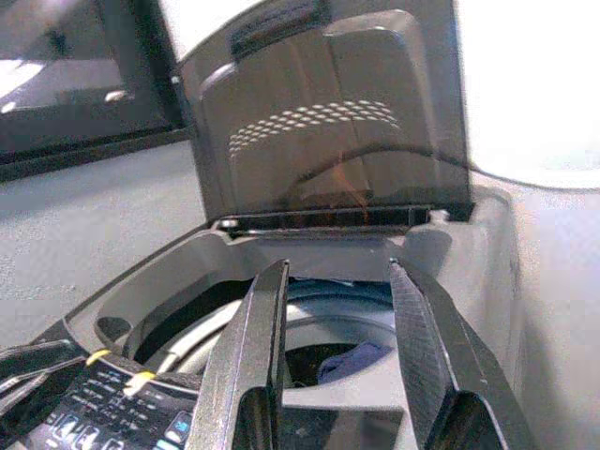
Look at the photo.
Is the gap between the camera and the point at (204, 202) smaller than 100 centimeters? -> Yes
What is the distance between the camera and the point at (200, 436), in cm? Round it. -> 6
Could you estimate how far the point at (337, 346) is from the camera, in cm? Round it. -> 58
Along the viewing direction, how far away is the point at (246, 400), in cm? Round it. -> 7
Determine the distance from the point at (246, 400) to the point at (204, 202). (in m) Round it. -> 0.63
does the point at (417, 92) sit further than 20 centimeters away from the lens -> Yes
